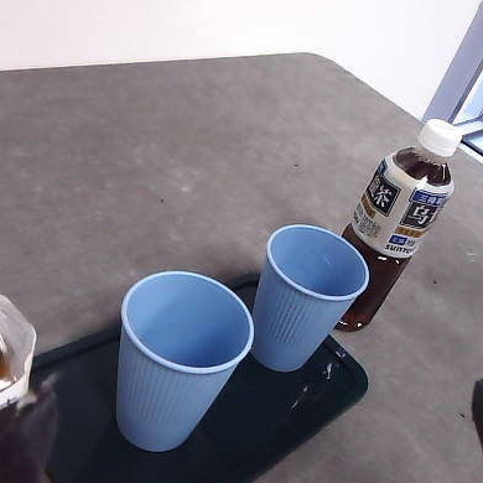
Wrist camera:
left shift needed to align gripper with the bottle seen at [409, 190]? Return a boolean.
False
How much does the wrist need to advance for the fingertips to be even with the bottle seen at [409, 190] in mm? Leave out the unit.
328
